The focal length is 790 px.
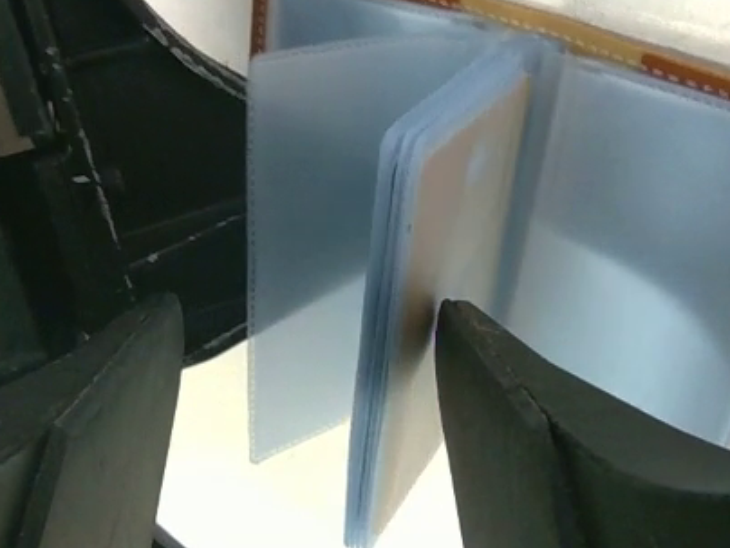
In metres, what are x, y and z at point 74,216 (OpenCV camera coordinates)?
(-0.052, -0.010, 0.137)

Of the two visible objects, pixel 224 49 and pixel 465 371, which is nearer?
pixel 465 371

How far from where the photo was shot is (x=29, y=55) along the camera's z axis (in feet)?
0.404

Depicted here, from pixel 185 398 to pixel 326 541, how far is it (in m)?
0.079

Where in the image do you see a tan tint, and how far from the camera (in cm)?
(470,207), 15.0 cm

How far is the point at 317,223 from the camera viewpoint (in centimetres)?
16.6

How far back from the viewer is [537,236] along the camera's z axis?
18.3 centimetres

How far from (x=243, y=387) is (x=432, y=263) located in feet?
0.549

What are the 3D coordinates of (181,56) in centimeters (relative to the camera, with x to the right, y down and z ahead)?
(-3.4, -4.0, 14.1)

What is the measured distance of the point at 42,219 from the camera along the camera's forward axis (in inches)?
5.31

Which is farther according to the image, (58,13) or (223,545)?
(223,545)

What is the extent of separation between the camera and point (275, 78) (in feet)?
0.492

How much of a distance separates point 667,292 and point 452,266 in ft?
0.159

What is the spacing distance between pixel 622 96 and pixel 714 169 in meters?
0.022

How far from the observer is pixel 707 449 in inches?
3.21

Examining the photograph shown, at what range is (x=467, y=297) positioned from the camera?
16.9 centimetres

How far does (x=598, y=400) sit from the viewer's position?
0.314ft

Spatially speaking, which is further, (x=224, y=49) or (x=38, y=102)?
(x=224, y=49)
